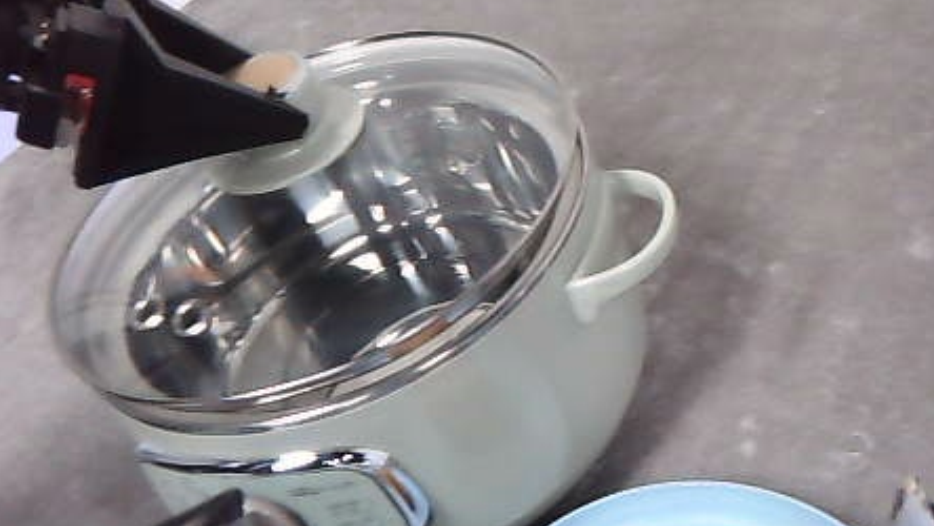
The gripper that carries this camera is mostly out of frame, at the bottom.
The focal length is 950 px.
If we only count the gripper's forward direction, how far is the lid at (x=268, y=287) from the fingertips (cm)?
33.9 cm in the pointing direction.
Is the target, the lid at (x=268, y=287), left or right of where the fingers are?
Left for the lid at (x=268, y=287).
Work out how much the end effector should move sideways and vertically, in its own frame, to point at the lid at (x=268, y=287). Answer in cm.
Move 15.2 cm left and 8.0 cm down.
